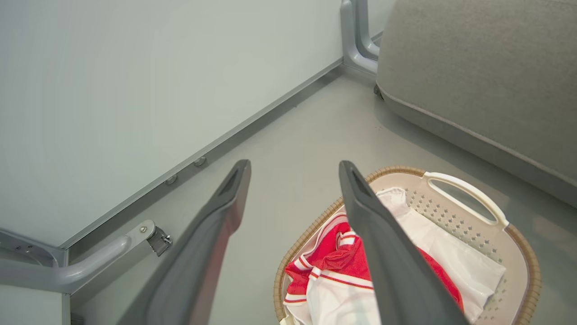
Question: Nearer to camera: the surface at (392,202), or the surface at (235,66)? Reply in plain English.
Answer: Should be the surface at (392,202).

Question: How far do you reckon the surface at (235,66) is from the surface at (126,11)? Round it. Reply in plain English.
Answer: Straight line: 0.23m.

Question: How far back from the lens is the surface at (278,132)? Round it. Reply in plain English.
Answer: About 0.71m from the camera.

Question: Of the surface at (400,62) and the surface at (423,164), which has the smaller depth? Reply in plain English.
Answer: I'd say the surface at (400,62).

Question: Depth reading at the surface at (126,11)? Round it. Reply in plain English.
Answer: I'd say 0.37m.

Question: How far off is the surface at (345,54) from whoever took this picture? Round it. Reply in plain English.
Answer: I'd say 0.72m.

